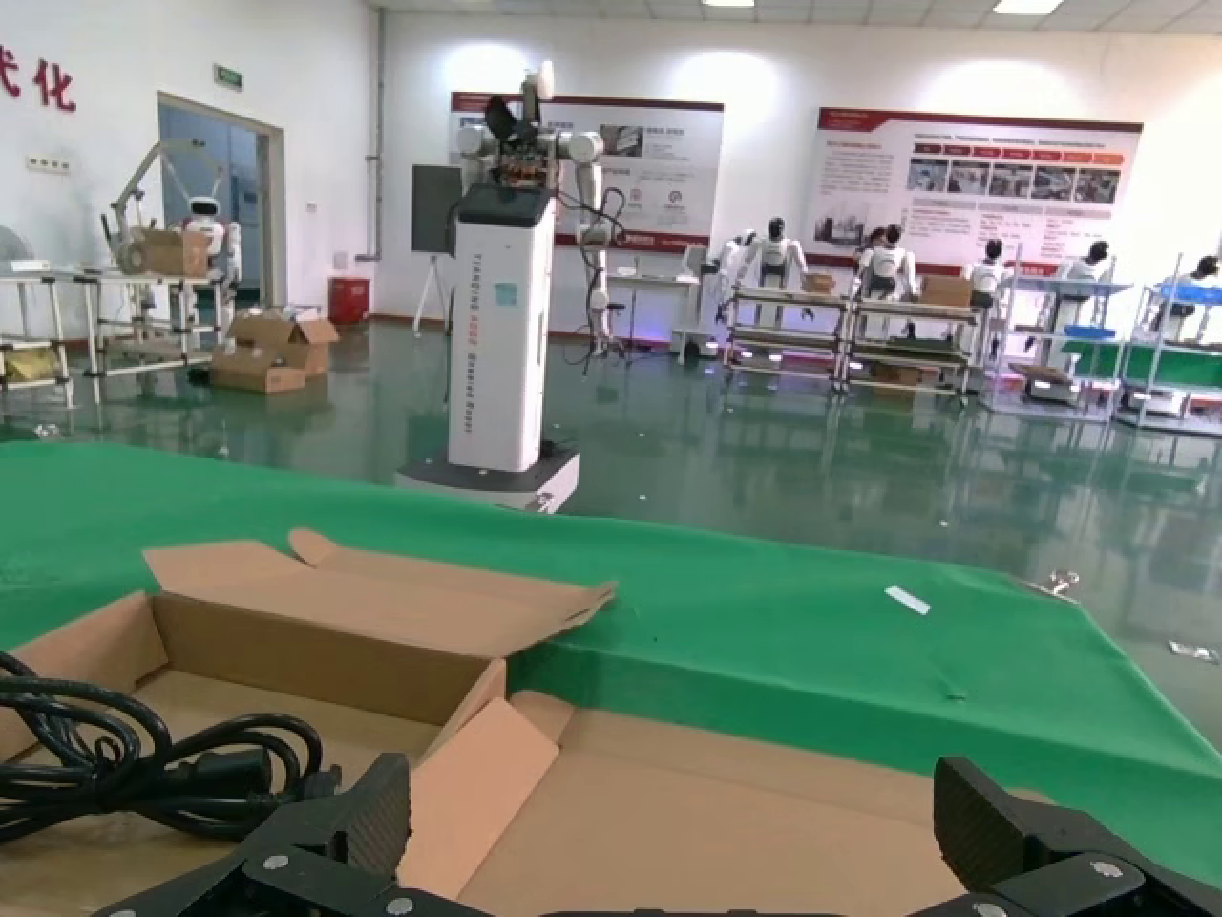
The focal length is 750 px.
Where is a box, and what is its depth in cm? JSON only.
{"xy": [940, 291], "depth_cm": 579.5}
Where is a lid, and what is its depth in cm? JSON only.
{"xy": [527, 610], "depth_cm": 57.6}
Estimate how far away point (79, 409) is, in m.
3.99
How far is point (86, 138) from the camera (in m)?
4.74
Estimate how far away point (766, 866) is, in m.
0.36
